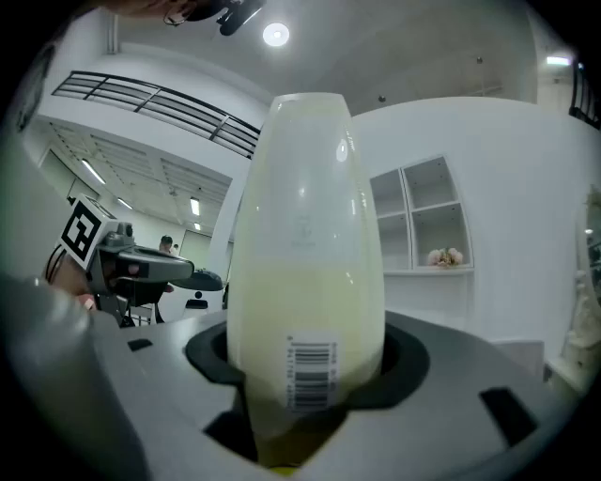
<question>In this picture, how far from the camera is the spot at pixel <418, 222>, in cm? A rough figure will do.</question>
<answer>Approximately 70 cm.</answer>
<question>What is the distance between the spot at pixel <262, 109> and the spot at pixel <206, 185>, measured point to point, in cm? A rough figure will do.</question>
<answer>About 215 cm, straight-line.</answer>
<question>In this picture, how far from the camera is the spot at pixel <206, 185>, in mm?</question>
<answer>Somewhere near 2307 mm.</answer>
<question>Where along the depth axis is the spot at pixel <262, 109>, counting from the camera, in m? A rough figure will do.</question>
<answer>The camera is 2.52 m from the spot at pixel <262, 109>.</answer>
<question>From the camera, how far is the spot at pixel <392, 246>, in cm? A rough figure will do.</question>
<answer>88 cm or so.</answer>
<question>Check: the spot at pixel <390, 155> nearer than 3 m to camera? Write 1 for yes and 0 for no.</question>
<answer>1</answer>
